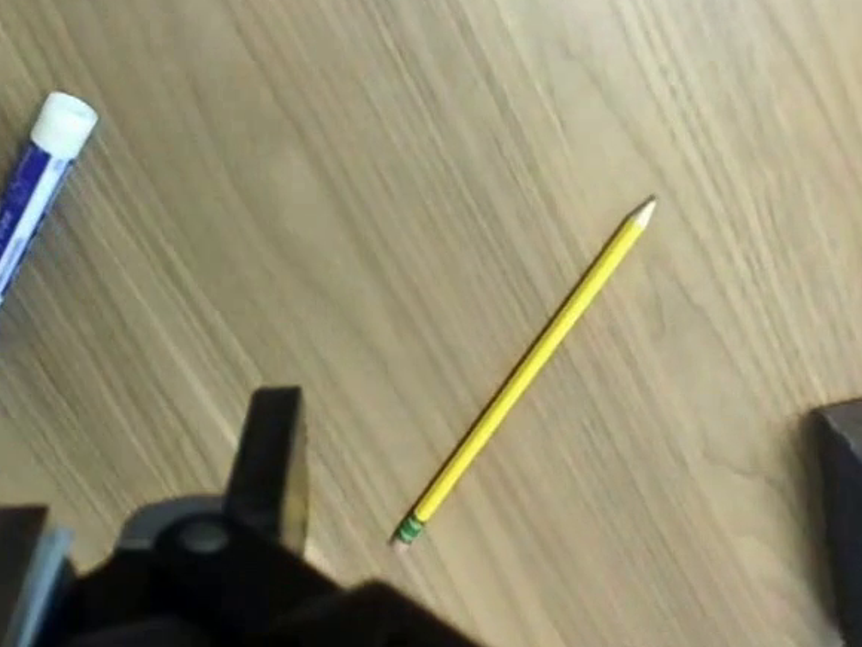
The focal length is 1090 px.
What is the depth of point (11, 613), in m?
0.099
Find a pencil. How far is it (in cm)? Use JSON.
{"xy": [632, 226], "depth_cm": 42.6}
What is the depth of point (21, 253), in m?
0.410
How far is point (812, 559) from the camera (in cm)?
49.5
